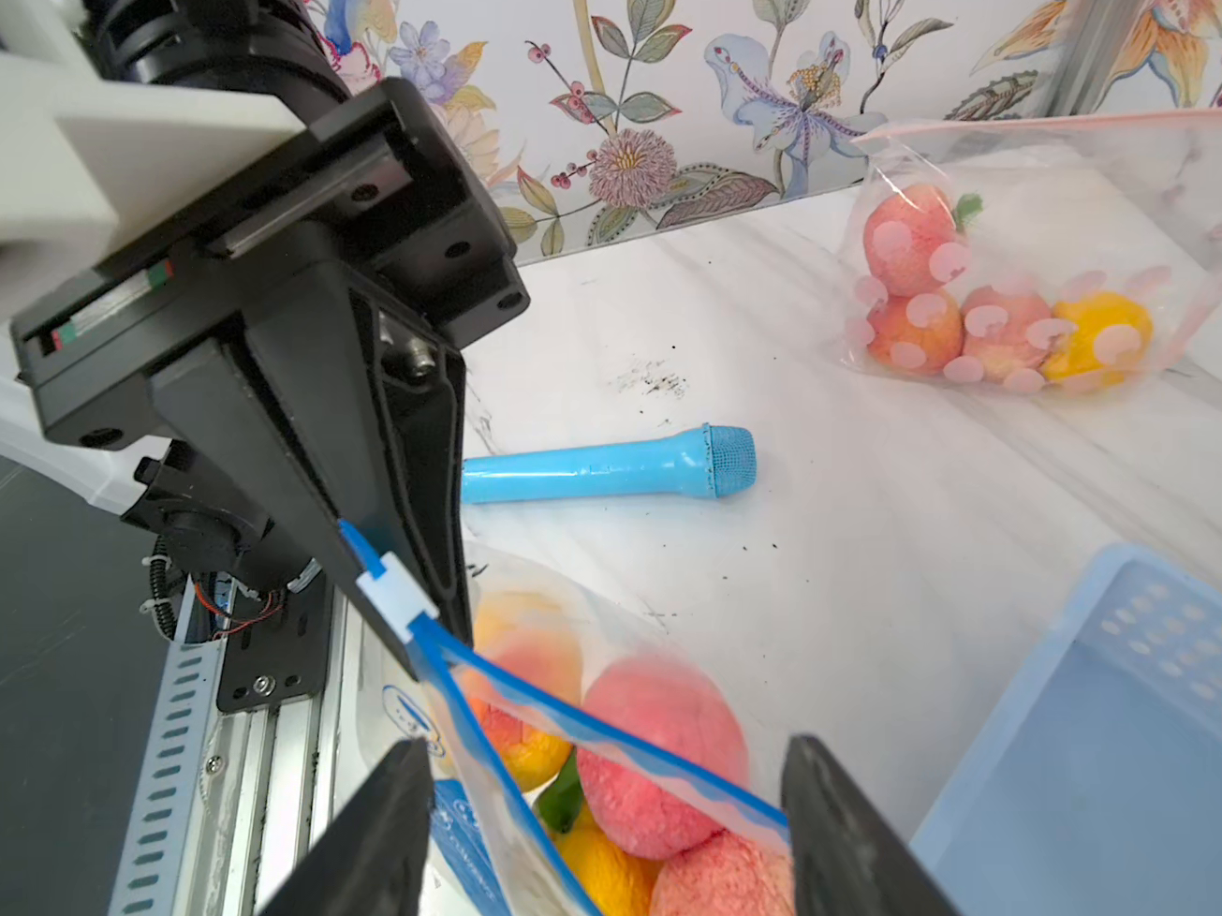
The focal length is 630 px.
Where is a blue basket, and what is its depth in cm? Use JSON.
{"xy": [1199, 832], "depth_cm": 30.9}
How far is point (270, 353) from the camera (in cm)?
11.8
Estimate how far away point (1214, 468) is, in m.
0.414
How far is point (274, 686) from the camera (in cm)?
41.3
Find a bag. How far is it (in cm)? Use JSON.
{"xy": [1043, 250], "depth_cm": 38.4}
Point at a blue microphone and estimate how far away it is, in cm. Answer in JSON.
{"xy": [706, 465], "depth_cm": 41.7}
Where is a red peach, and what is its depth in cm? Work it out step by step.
Location: (918, 332)
Edges: (909, 297), (921, 374)
Size in the image = √((921 − 909)² + (374 − 297)²) = 78 px
Actual size ≈ 5.7 cm
Depth = focal length × actual size ÷ size in the image = 630 × 5.7 ÷ 78 = 46.0 cm
